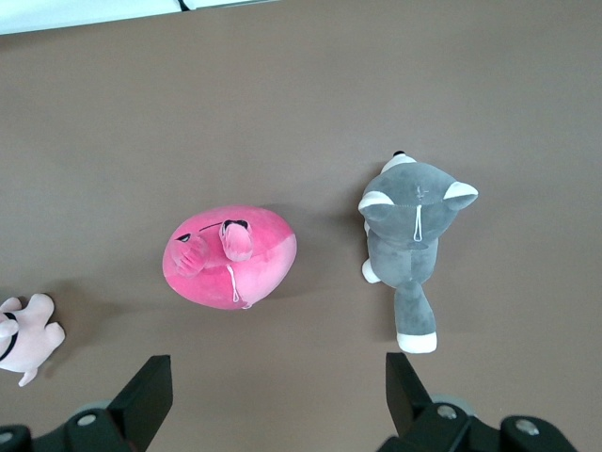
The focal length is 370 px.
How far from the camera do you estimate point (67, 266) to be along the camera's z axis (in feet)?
2.013

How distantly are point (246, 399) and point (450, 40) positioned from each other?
0.671 meters

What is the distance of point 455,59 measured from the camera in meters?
0.563

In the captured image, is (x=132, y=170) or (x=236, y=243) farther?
(x=132, y=170)

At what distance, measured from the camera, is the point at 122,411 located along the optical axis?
113mm

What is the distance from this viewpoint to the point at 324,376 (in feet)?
2.007

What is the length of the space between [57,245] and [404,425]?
0.667 metres

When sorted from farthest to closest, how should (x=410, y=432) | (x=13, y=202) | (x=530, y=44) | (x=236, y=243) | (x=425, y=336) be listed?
(x=13, y=202) > (x=530, y=44) > (x=425, y=336) > (x=236, y=243) > (x=410, y=432)

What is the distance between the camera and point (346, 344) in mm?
606

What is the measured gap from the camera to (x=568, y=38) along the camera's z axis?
554 mm

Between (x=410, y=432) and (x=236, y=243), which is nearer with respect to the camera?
(x=410, y=432)

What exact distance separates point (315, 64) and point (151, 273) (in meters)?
0.433

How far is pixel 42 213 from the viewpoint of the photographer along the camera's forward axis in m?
0.608

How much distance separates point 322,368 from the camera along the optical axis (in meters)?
0.611

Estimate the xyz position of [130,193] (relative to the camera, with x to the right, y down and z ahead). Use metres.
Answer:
(-0.286, -0.056, 0.600)

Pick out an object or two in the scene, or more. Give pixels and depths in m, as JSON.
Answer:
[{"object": "pink toy", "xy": [230, 256], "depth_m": 0.418}, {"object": "small pale pink-and-white plush animal", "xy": [26, 339], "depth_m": 0.558}, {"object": "grey-and-white plush husky", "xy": [415, 240], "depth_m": 0.452}]

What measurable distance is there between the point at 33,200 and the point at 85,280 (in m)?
0.159

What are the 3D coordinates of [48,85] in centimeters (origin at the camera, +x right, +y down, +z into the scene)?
(-41.9, -23.4, 59.2)
